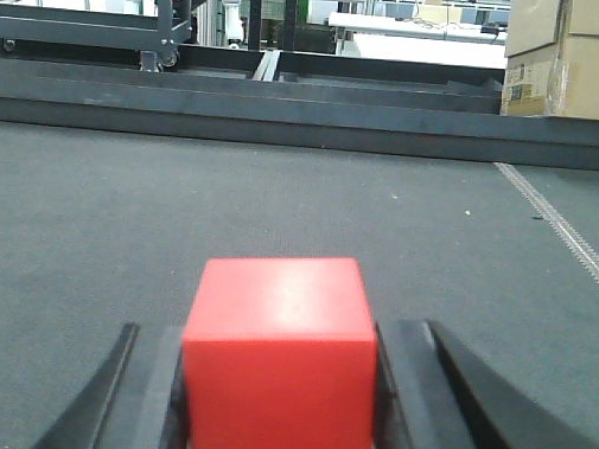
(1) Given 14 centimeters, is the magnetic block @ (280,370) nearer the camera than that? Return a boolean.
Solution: True
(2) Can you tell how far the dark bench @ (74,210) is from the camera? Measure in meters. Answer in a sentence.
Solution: From the lens, the dark bench @ (74,210) is about 0.687 meters away.
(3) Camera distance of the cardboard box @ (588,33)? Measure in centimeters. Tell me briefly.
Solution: The depth of the cardboard box @ (588,33) is 86.1 centimeters.
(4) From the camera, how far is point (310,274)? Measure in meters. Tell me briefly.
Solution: The depth of point (310,274) is 0.126 meters.
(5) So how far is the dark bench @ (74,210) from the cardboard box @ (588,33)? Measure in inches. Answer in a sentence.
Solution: The 3D distance between the dark bench @ (74,210) and the cardboard box @ (588,33) comes to 29.5 inches.
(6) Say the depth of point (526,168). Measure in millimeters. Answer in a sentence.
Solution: Seen from the camera, point (526,168) lies at a depth of 928 millimeters.
